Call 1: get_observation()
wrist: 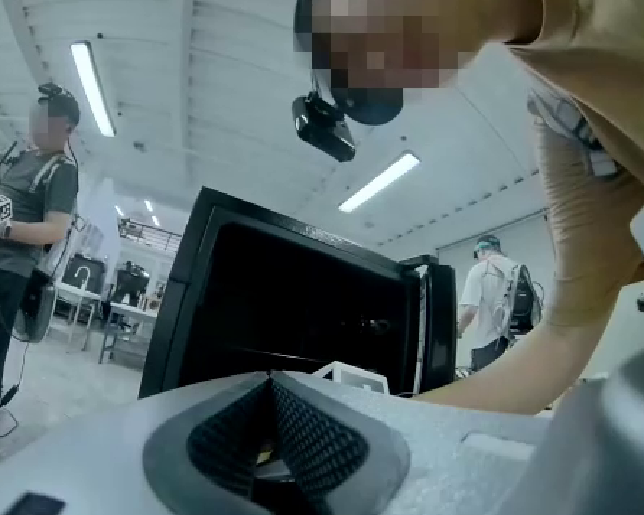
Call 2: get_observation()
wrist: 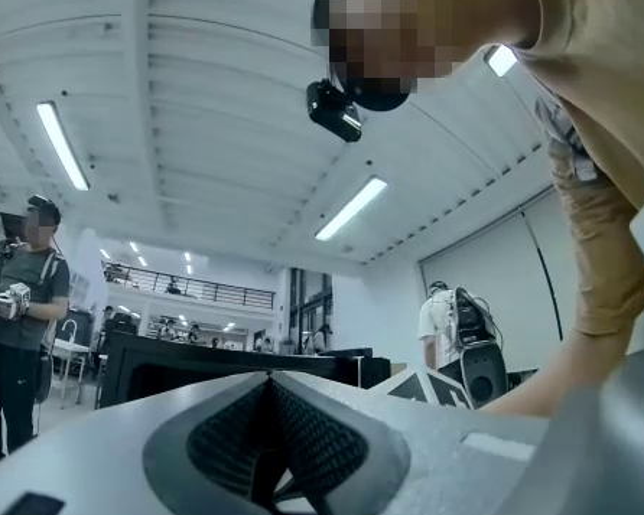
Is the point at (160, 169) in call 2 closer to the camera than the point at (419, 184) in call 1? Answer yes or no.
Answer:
yes
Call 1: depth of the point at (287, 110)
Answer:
approx. 6.8ft
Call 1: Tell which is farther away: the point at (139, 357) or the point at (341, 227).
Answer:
the point at (341, 227)
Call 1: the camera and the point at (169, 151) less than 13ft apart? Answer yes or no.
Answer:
yes
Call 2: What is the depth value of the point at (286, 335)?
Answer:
approx. 18.0ft
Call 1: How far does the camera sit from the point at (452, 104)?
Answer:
approx. 6.1ft
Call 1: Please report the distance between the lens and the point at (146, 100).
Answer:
approx. 5.6ft
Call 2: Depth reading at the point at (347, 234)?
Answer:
approx. 12.6ft
